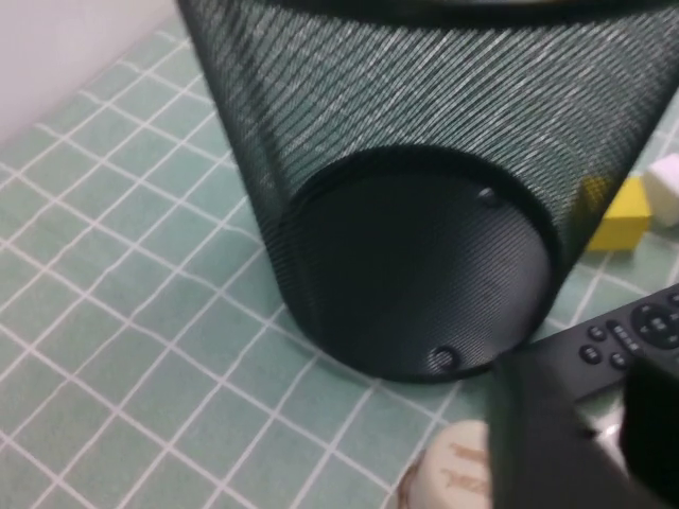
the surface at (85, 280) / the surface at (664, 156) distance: 16.4 inches
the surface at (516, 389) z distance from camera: 3.7 inches
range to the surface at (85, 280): 17.5 inches
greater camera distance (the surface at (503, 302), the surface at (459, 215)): the surface at (503, 302)
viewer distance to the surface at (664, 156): 18.2 inches
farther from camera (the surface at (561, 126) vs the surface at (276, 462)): the surface at (276, 462)
